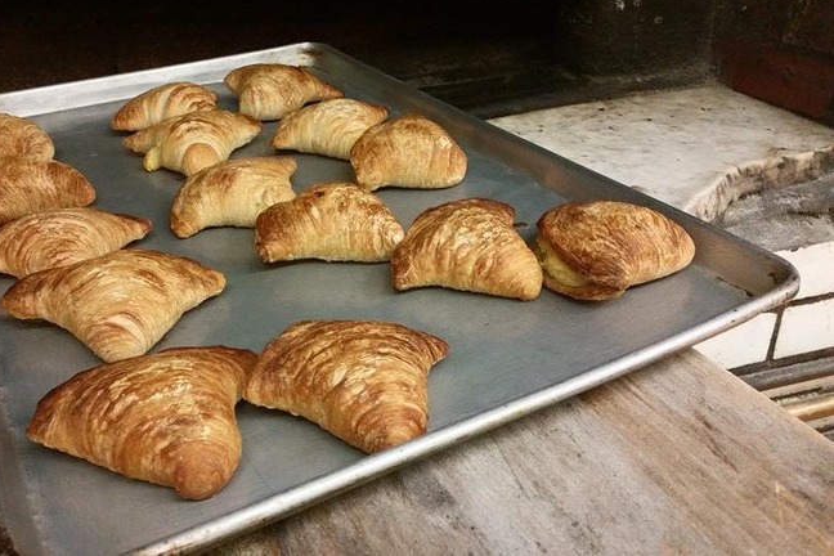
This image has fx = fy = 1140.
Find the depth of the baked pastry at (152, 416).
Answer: ~23.6 in
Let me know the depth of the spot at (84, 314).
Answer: ~27.4 in
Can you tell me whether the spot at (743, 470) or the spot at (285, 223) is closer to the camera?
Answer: The spot at (743, 470)
